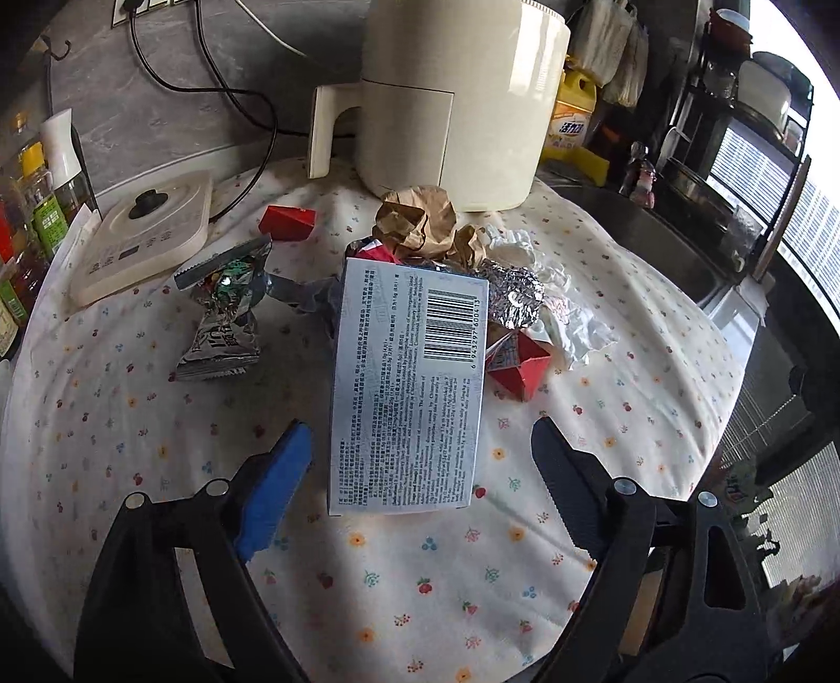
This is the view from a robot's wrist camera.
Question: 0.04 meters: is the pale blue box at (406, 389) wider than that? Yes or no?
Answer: Yes.

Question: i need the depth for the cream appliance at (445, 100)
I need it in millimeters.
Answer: Close to 226 millimeters.

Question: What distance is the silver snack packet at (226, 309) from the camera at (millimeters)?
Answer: It's about 167 millimeters away.

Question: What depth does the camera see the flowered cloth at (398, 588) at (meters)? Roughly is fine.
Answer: Depth: 0.11 meters.

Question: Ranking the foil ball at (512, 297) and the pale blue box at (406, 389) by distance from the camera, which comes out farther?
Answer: I think the foil ball.

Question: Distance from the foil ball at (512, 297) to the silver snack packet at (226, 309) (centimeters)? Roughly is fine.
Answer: Approximately 17 centimeters.

